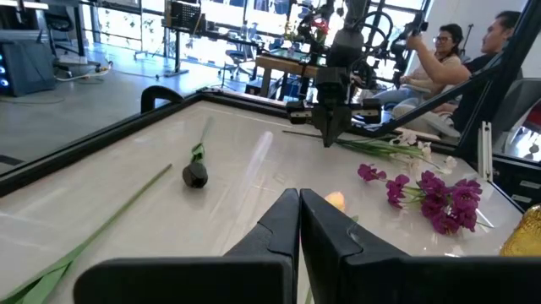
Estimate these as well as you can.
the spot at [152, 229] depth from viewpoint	29.6 centimetres
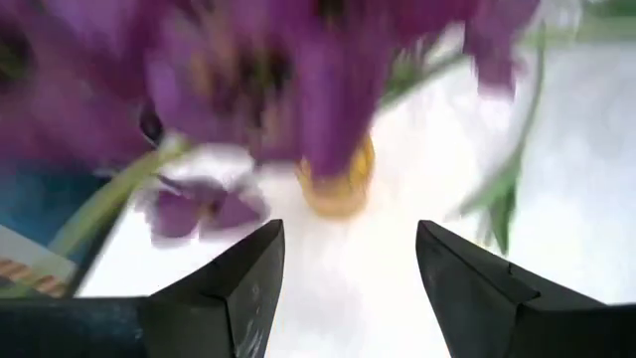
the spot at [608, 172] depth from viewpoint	30.9 centimetres
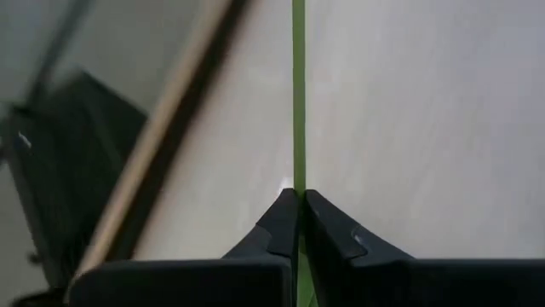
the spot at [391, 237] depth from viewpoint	22.3 centimetres
